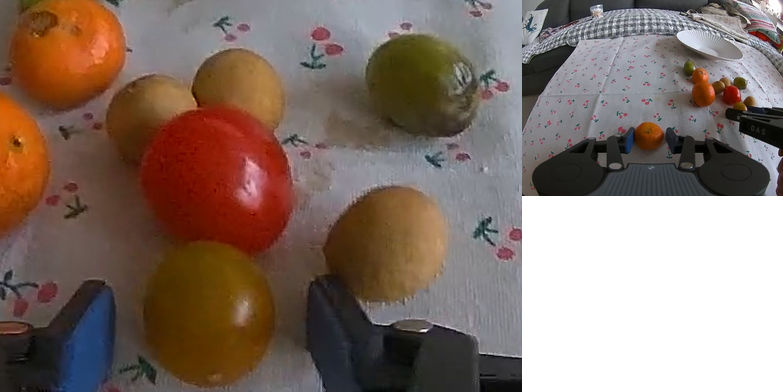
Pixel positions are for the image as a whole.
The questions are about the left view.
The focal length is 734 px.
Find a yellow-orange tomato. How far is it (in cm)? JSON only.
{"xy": [209, 312], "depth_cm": 14.5}
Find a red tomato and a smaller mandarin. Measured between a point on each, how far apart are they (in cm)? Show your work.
Red tomato: pixel (216, 192), depth ~ 16.5 cm
Smaller mandarin: pixel (65, 51), depth ~ 21.0 cm
Difference in the image plane ~ 5.7 cm
Depth difference = 21.0 - 16.5 = 4.5 cm
Total distance = sqrt(difference in the image plane**2 + depth difference**2) = sqrt(5.7**2 + 4.5**2) = 7.3 cm
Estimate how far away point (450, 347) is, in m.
0.089
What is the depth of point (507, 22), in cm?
23.3
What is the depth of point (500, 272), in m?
0.165
